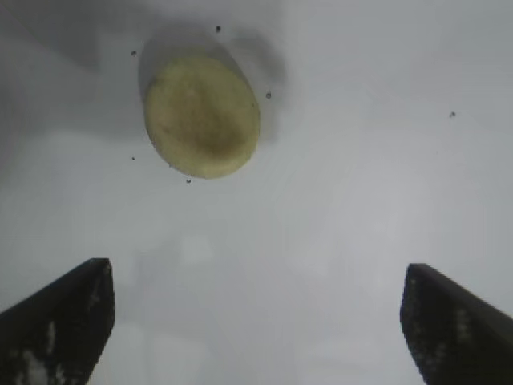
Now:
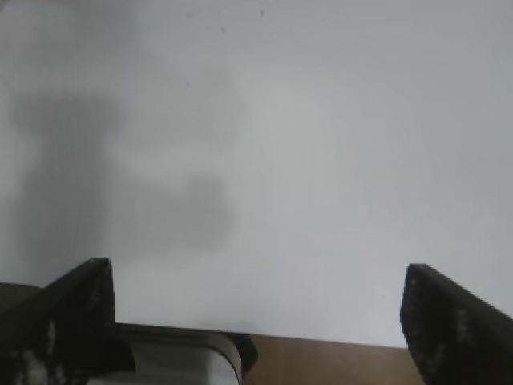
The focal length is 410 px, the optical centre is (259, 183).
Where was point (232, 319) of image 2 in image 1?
out of view
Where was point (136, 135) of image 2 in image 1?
hidden
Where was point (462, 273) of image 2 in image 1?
out of view
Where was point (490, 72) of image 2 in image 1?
out of view
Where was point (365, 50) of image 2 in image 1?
[392, 229]
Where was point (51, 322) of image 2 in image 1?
on the gripper
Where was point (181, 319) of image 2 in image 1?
out of view
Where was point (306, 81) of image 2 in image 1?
[302, 270]
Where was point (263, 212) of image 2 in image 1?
out of view
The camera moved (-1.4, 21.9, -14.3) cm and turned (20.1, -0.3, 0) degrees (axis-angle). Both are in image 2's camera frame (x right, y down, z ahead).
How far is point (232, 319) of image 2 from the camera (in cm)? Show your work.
Same point in image 1: out of view, so can't triangulate
Estimated depth: about 33.0 cm
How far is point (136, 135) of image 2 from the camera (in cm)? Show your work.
Same point in image 1: hidden, so can't triangulate
Estimated depth: about 35.0 cm
